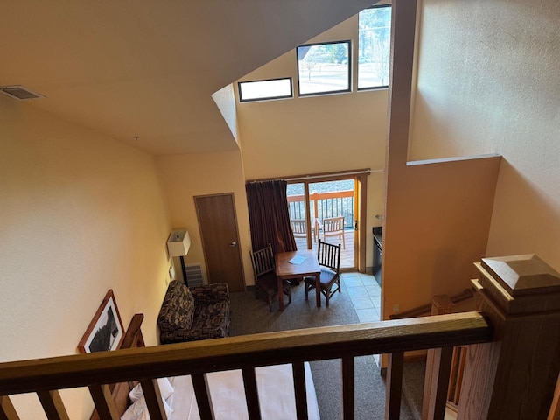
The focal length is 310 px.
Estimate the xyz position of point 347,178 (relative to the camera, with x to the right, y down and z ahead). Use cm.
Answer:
(119, -56, 553)

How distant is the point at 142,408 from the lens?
2.75m

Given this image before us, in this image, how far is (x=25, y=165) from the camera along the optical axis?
196 cm

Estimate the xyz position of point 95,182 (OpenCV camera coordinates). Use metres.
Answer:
(-1.68, -0.25, 2.86)

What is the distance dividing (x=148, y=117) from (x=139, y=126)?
14.0 inches

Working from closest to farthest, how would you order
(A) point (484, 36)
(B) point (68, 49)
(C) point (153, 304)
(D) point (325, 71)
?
(B) point (68, 49)
(A) point (484, 36)
(C) point (153, 304)
(D) point (325, 71)

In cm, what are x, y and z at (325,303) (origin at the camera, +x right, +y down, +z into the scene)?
(77, 156, 527)

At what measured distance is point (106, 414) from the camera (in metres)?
0.78

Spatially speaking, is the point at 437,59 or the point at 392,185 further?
the point at 437,59

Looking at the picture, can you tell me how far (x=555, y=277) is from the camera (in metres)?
0.61

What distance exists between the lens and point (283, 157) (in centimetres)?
534

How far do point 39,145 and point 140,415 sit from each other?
90.0 inches

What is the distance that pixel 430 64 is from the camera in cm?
445

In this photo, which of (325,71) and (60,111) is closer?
(60,111)

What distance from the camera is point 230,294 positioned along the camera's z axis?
5742mm

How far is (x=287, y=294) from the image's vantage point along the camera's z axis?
211 inches

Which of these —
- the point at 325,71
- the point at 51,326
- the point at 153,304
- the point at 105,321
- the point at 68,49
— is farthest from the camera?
the point at 325,71

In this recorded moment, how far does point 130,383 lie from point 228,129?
2.85 metres

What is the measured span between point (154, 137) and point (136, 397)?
2.66 m

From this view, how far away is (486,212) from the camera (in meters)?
3.34

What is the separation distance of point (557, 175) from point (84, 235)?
3863 millimetres

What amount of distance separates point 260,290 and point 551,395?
4937 mm

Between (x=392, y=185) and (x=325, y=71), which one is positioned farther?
(x=325, y=71)
